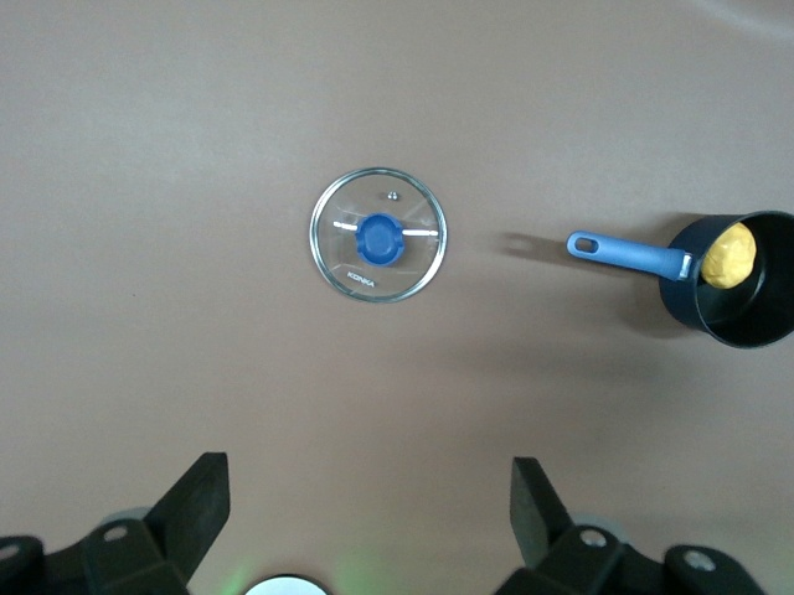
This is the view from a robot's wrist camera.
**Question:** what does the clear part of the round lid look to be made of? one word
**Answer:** glass

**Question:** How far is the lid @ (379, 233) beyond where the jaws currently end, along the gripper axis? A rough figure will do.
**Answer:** 16 inches.

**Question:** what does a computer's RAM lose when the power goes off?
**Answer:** its stored data

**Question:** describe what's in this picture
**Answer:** A clear lid with a blue knob lies on a plain beige surface left of a dark blue pot holding a yellow object, with black gripper fingers at the bottom edge.

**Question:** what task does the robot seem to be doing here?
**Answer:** probably putting the lid on the pot

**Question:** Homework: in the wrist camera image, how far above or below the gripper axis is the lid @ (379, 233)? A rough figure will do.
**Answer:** Up 4 inches.

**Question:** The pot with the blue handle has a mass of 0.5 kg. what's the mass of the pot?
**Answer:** 0.5 kg

